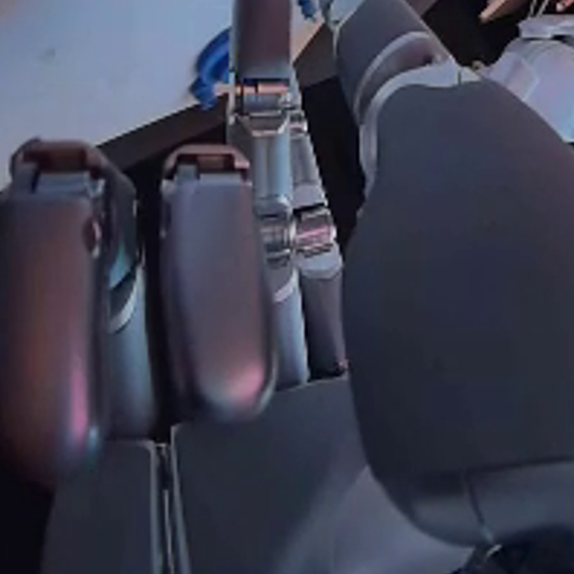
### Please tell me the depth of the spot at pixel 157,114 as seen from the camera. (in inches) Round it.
13 in

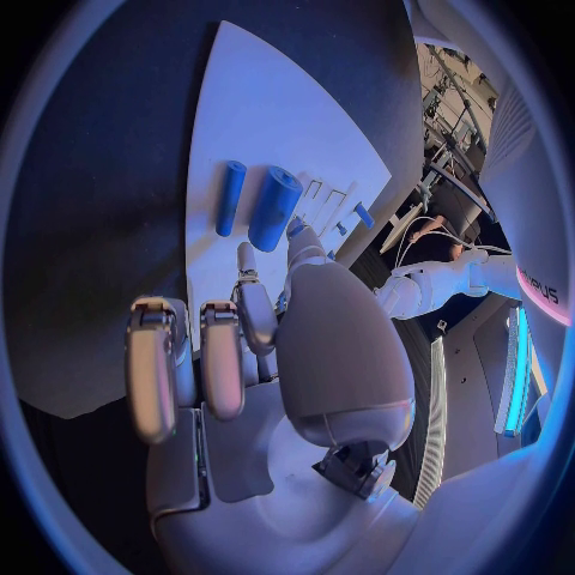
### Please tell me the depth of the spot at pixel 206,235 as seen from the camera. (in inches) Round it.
5 in

